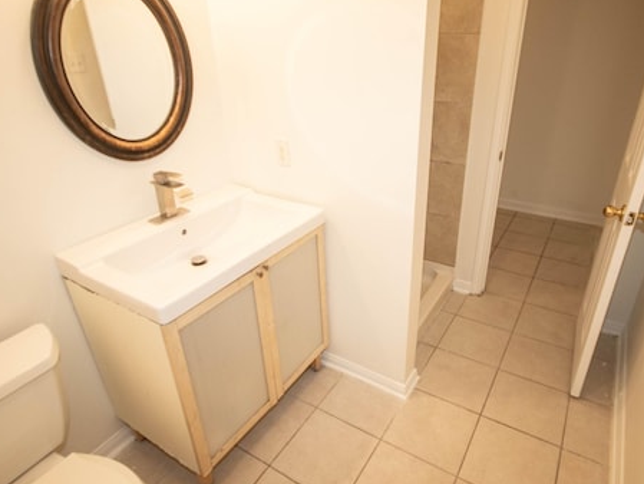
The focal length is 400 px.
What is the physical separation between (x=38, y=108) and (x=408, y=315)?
4.61 ft

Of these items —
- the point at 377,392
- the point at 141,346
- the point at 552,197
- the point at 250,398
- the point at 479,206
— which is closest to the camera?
the point at 141,346

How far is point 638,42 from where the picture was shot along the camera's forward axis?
2596mm

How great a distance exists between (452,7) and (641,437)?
1977mm

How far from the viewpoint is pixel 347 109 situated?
1.39 meters

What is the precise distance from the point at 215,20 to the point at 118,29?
0.38m

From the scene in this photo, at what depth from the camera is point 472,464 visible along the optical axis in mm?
1487

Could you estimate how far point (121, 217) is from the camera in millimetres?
1491

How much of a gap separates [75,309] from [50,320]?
73 mm

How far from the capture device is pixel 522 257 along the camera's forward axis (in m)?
2.78

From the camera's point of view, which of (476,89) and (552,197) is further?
(552,197)

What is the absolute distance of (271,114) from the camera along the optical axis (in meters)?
1.60

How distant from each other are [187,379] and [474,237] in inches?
68.4

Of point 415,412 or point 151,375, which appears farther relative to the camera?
point 415,412

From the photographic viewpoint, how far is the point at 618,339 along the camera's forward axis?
6.48 ft

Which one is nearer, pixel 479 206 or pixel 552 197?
pixel 479 206

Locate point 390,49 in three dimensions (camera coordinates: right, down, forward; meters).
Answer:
(0.21, -0.59, 1.22)

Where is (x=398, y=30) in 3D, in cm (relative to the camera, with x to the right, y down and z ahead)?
(23, -63, 119)

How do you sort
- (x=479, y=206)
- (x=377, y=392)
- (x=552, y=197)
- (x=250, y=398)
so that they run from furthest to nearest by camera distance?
(x=552, y=197) > (x=479, y=206) > (x=377, y=392) > (x=250, y=398)

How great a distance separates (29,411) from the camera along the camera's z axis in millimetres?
1148

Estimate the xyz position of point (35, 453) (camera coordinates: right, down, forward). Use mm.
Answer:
(-797, 589, 1188)

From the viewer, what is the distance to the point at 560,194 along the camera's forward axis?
3.25m

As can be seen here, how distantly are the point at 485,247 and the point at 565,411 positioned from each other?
3.14ft
